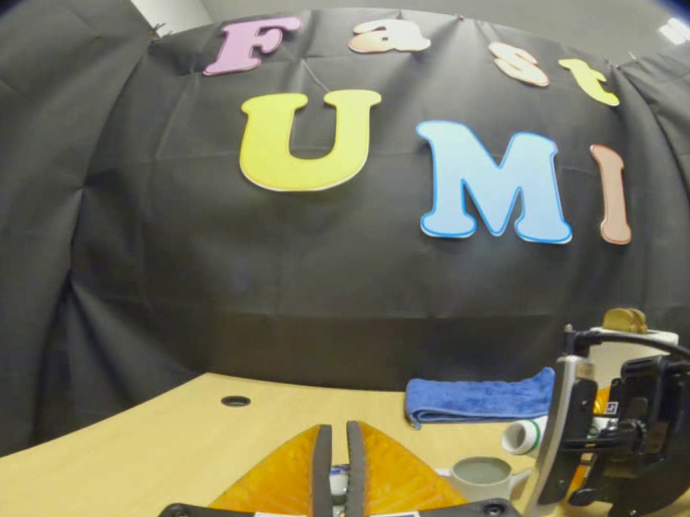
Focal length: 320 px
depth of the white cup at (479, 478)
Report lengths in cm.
24.8
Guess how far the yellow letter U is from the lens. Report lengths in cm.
67.7
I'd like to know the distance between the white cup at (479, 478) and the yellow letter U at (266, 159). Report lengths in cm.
76.6
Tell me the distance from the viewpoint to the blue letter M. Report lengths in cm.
64.7
